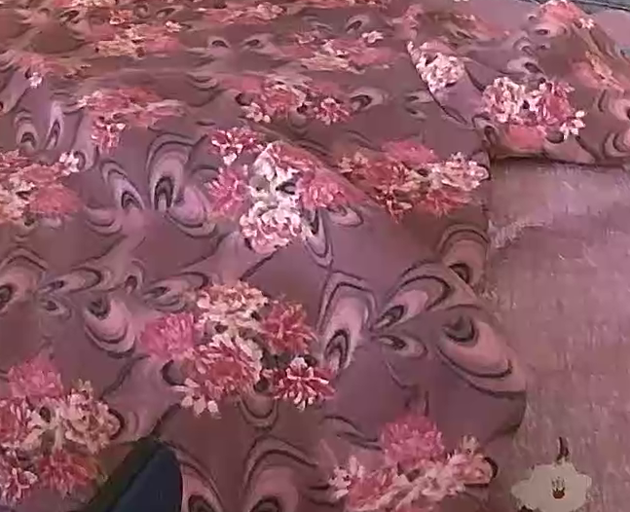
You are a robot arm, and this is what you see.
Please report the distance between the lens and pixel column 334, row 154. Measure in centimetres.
28.1 centimetres, roughly.
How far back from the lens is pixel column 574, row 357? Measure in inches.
It's roughly 8.4 inches from the lens.
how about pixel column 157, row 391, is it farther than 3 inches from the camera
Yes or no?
Yes
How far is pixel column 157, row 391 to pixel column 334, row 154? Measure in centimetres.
About 14.0 centimetres apart.
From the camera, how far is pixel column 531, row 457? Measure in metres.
Looks like 0.191 metres.
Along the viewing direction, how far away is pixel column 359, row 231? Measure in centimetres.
Roughly 21.3 centimetres.
